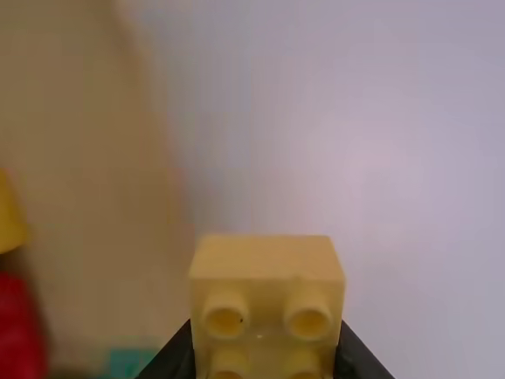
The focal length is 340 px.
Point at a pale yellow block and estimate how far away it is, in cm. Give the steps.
Position in the image: (266, 292)
Edge pixels: (191, 318), (340, 318)
Size in the image = 340 − 191 = 149 px
Physical size ≈ 3.3 cm
Depth = focal length × physical size ÷ size in the image = 340 × 3.3 ÷ 149 = 7.5 cm
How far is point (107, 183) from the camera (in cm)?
14.1
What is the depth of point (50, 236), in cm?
14.6
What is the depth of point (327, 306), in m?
0.074
